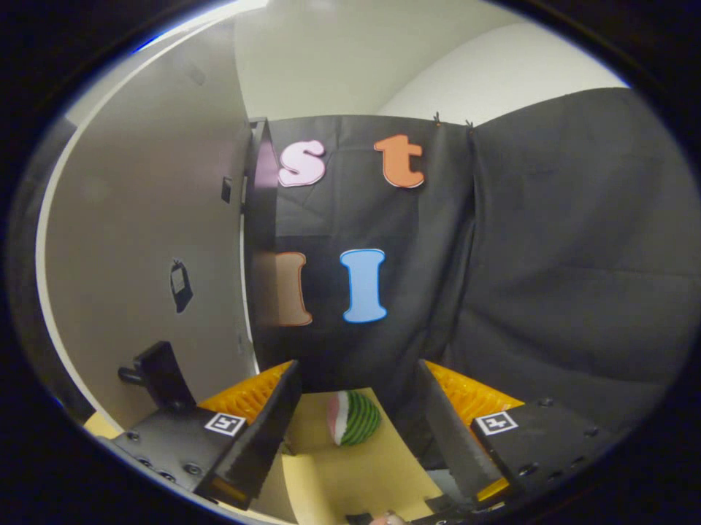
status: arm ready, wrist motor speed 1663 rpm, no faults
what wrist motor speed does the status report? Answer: The wrist motor speed is reported as 1663 rpm.
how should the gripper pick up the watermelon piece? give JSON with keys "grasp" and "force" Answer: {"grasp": "close the jaws evenly on opposite sides of it", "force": "gentle, just enough to stop it slipping"}
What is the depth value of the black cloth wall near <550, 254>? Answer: roughly 524 mm
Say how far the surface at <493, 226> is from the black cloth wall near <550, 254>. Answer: roughly 275 mm
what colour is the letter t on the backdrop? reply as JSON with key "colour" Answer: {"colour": "orange"}
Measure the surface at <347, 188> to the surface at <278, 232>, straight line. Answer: roughly 321 mm
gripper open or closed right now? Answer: The gripper is open, with a clear gap between its two fingers.
